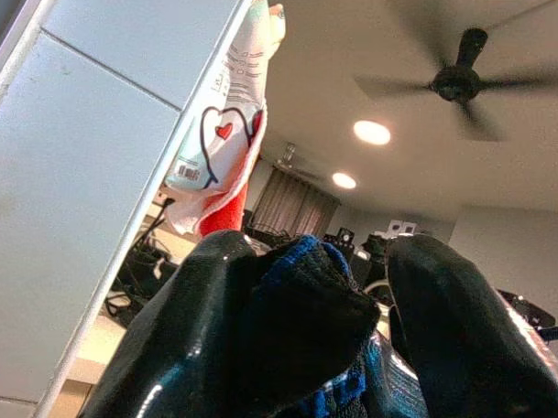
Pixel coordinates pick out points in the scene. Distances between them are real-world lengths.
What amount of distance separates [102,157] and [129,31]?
0.378ft

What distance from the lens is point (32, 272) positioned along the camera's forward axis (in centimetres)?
31.0

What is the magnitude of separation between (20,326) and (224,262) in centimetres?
32.4

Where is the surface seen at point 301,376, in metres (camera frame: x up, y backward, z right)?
(-0.035, -0.076, 0.005)

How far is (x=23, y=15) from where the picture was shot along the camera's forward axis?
29.1 centimetres

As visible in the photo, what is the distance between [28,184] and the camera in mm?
302

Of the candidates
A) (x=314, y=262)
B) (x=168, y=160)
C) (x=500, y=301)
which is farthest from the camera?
(x=168, y=160)

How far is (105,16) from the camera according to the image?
323 millimetres

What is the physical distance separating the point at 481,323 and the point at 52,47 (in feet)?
1.18

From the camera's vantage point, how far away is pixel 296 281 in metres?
0.08

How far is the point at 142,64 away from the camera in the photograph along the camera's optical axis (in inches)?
13.25

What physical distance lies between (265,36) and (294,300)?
47.6cm

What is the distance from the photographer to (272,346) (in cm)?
7.8

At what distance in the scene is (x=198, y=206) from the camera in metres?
0.46

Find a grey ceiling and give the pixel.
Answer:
(374,48)

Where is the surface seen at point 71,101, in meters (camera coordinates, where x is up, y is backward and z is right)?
(0.089, -0.311, -0.172)

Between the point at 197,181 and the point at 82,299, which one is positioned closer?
the point at 82,299

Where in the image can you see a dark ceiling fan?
(460,80)

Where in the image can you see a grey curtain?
(295, 203)
